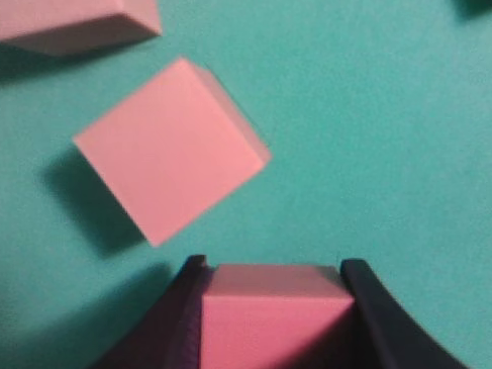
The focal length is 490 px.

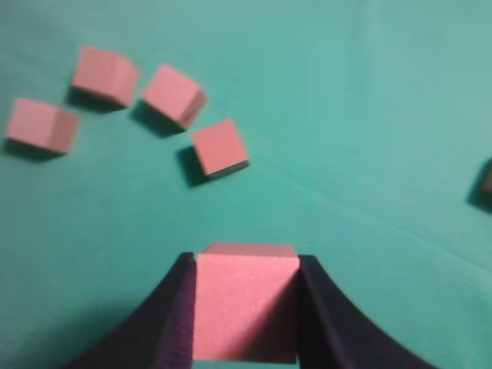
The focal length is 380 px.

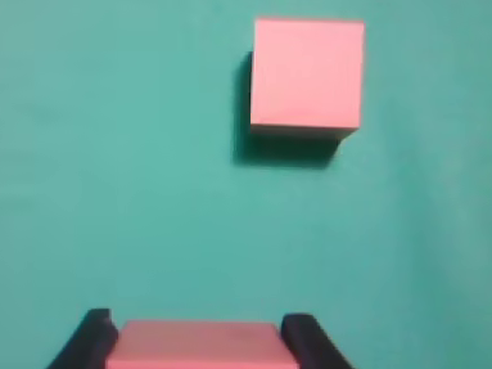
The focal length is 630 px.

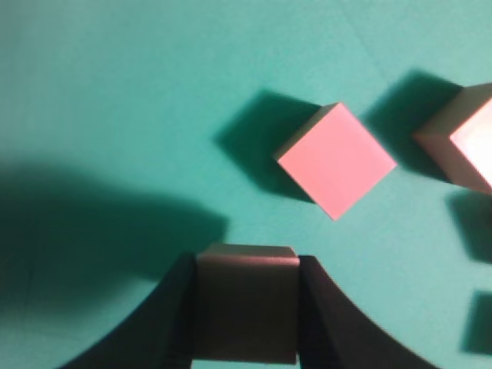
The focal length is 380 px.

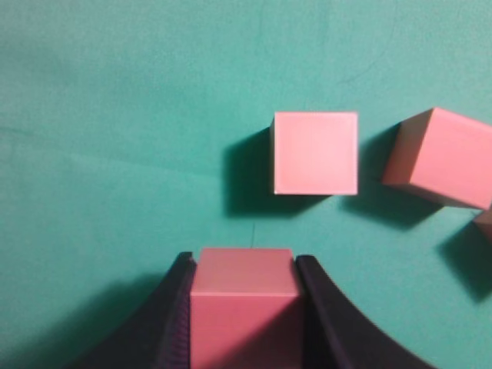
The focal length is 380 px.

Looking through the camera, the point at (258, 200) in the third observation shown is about 20.0 centimeters away.
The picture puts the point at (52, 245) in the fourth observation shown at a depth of 16.5 centimeters.
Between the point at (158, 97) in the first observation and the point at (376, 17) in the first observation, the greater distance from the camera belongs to the point at (376, 17) in the first observation.
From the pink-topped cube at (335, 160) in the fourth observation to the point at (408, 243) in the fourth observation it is 6.4 centimeters.
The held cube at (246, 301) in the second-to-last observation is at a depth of 10.9 centimeters.
